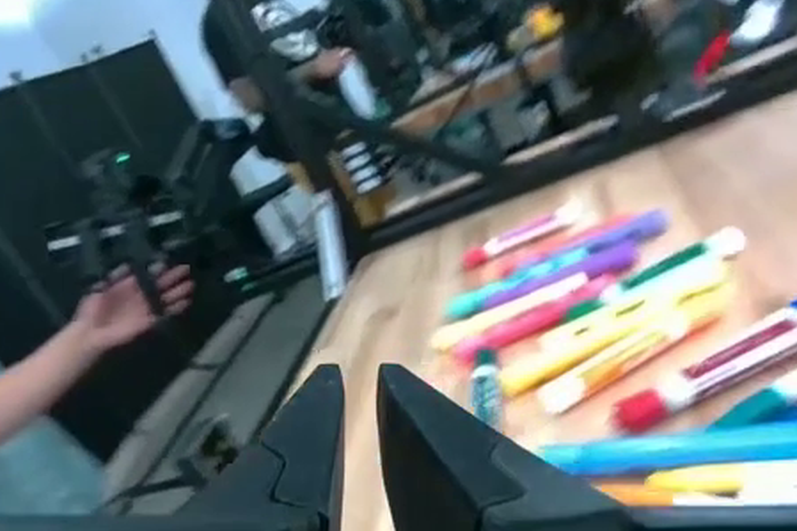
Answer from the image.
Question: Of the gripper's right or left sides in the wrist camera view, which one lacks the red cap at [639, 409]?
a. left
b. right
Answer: a

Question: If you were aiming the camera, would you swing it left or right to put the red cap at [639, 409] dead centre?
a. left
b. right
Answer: b

